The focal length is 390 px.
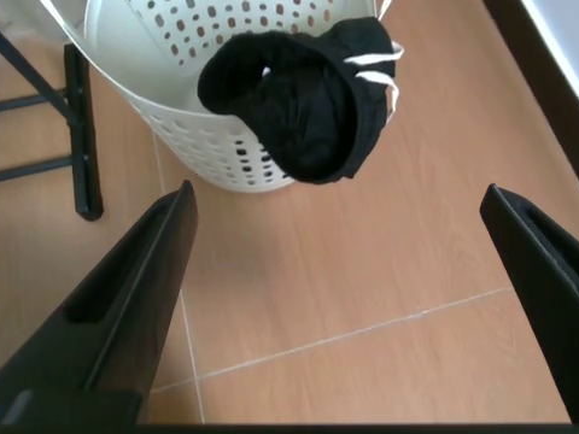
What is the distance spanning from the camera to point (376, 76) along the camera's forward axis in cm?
42.7

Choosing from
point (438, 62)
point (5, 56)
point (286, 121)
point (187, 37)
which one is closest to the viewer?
point (286, 121)

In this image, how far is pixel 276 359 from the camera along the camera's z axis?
2.206 feet

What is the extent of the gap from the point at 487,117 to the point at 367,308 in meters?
0.501

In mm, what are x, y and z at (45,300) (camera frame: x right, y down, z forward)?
(-426, 147, 710)

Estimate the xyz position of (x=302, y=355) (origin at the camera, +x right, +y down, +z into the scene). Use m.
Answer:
(0.024, 0.237, 0.674)

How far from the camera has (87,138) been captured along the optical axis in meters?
0.796

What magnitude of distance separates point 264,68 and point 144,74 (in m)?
0.276

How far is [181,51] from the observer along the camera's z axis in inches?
30.06

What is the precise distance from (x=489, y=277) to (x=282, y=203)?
16.41 inches

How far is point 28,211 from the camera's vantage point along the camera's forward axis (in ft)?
2.527

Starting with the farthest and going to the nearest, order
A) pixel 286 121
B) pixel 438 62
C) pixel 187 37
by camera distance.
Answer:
pixel 438 62 → pixel 187 37 → pixel 286 121

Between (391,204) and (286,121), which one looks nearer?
(286,121)

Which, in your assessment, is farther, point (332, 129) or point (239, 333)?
point (239, 333)

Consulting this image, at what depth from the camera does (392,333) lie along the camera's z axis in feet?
2.252

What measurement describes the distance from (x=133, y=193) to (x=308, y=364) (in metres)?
0.460

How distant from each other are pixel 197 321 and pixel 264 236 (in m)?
0.191

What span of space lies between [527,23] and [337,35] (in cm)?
62.5

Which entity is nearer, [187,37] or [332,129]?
[332,129]

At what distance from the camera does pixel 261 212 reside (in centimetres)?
76.0

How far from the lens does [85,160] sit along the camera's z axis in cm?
76.7

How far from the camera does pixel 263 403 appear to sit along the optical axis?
65.0 centimetres

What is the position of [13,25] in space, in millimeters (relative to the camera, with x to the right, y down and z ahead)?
(-602, -419, 889)
